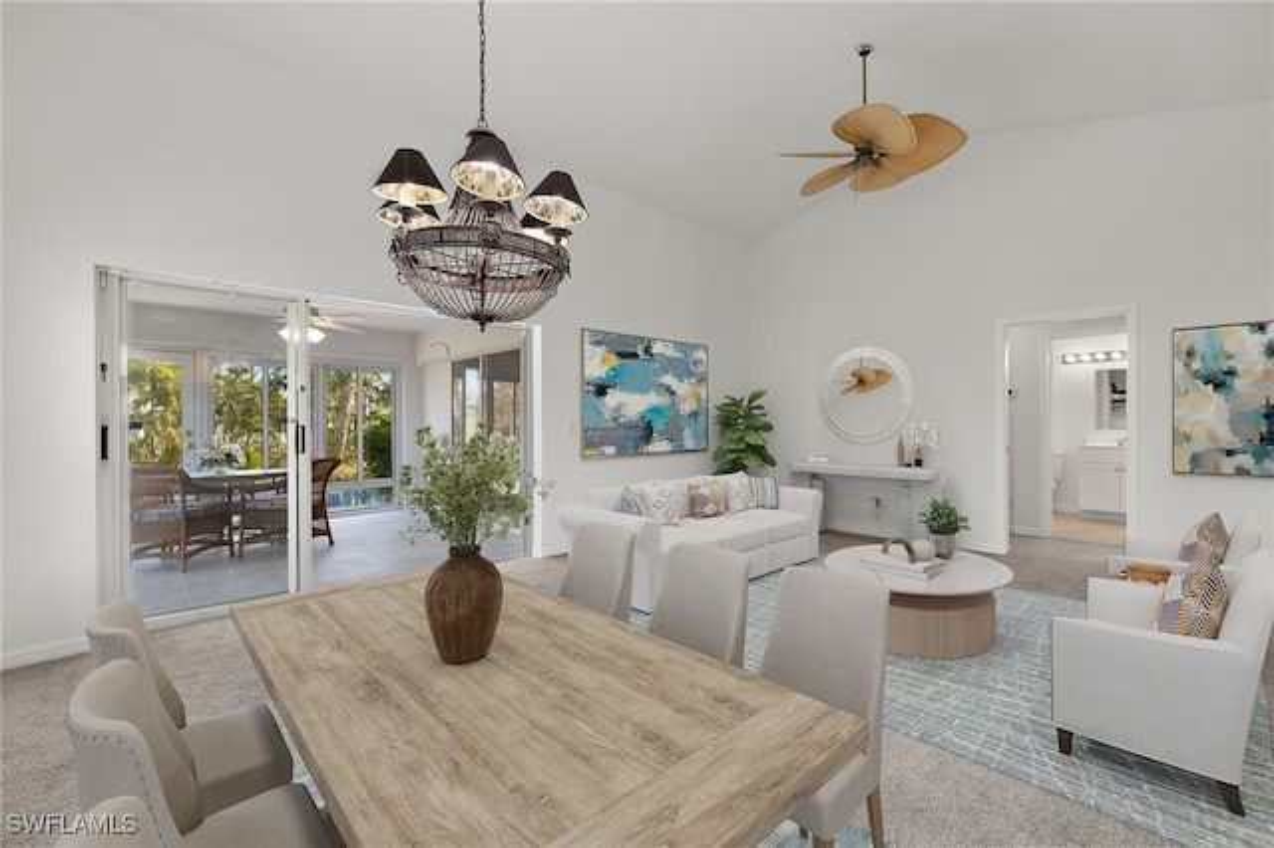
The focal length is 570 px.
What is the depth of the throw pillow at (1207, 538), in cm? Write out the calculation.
Edge pixels: (1181, 542), (1230, 542)
Real span ≈ 26.5 cm
Span in pixels = 1230 − 1181 = 49 px
Distance = focal length × real span ÷ span in pixels = 570 × 26.5 ÷ 49 = 308.3 cm
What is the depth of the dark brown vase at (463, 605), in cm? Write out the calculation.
Edge pixels: (463, 546), (463, 665)
Real span ≈ 30.9 cm
Span in pixels = 665 − 546 = 119 px
Distance = focal length × real span ÷ span in pixels = 570 × 30.9 ÷ 119 = 148.0 cm
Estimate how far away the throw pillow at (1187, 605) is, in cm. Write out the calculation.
Edge pixels: (1201, 561), (1201, 638)
Real span ≈ 28.6 cm
Span in pixels = 638 − 561 = 77 px
Distance = focal length × real span ÷ span in pixels = 570 × 28.6 ÷ 77 = 211.7 cm
